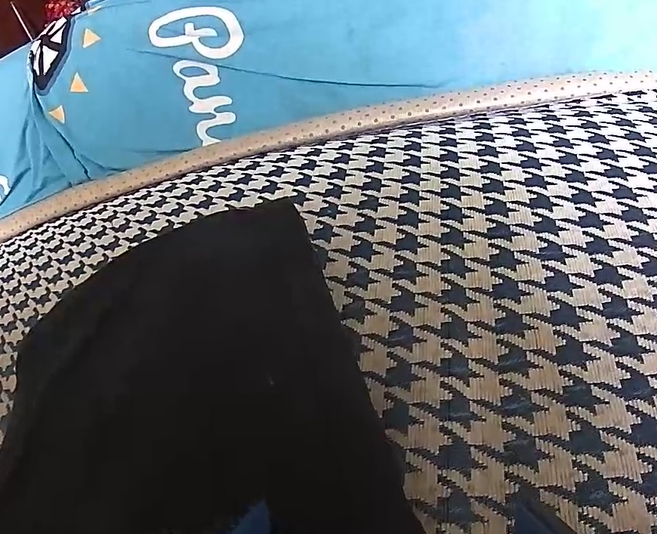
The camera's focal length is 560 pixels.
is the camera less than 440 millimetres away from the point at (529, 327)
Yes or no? yes
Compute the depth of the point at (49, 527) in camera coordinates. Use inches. around 7.8 inches
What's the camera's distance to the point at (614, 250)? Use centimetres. around 25.3 centimetres
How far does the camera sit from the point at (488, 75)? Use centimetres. around 42.4 centimetres
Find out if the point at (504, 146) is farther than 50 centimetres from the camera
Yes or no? no
